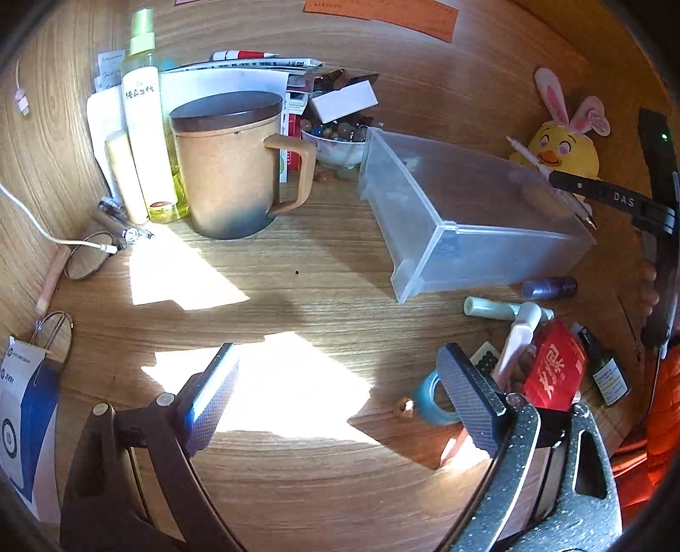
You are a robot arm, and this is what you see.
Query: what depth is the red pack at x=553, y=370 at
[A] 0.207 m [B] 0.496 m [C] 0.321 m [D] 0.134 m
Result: D
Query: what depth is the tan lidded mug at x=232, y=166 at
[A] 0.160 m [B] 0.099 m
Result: A
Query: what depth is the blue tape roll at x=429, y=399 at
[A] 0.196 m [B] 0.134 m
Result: B
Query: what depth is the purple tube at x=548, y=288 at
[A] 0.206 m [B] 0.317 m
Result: A
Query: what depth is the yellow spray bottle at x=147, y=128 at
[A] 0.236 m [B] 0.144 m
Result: B
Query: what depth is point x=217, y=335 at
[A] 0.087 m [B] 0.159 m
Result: B
